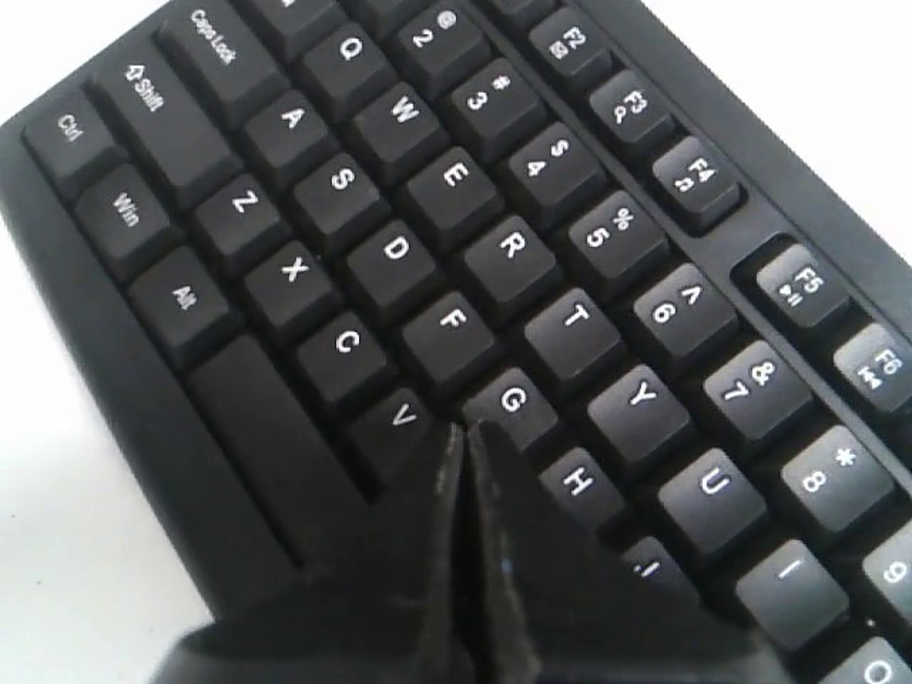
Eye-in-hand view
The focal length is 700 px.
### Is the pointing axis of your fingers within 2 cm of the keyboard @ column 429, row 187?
No.

